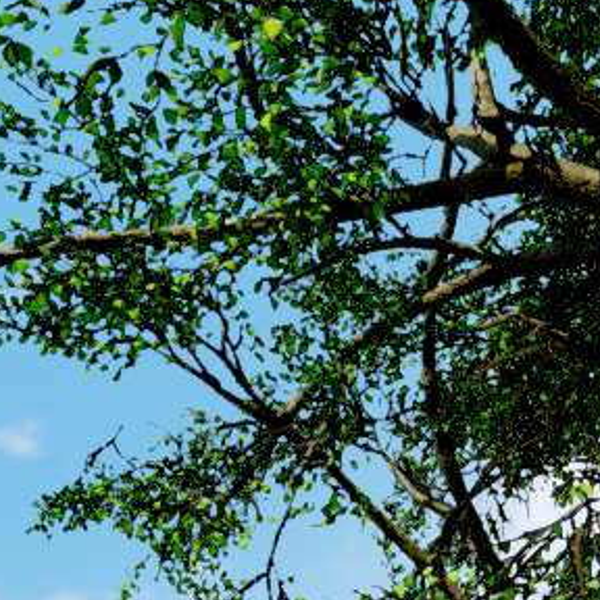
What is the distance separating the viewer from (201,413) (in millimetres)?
12580

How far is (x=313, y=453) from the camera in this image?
11.1 meters

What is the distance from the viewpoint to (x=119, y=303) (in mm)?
6817

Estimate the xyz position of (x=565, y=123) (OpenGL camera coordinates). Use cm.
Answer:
(382, 240, -968)

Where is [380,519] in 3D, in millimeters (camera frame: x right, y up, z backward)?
(1470, -4018, -11445)

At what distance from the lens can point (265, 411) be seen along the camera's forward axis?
1042 cm

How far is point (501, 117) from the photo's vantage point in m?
8.52

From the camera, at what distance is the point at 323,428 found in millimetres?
10094

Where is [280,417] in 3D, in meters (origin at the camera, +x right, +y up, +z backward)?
(-0.30, -2.10, -11.27)

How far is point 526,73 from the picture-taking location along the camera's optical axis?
17.1ft

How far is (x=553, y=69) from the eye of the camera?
16.9 feet

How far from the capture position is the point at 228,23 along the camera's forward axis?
335 inches
